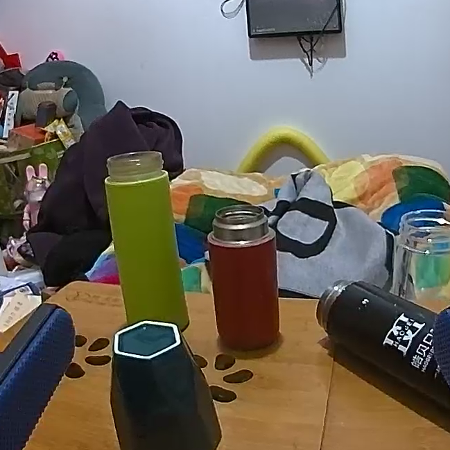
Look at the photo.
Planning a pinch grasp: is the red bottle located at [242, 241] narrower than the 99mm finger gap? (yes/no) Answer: yes
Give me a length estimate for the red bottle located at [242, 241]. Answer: 136mm
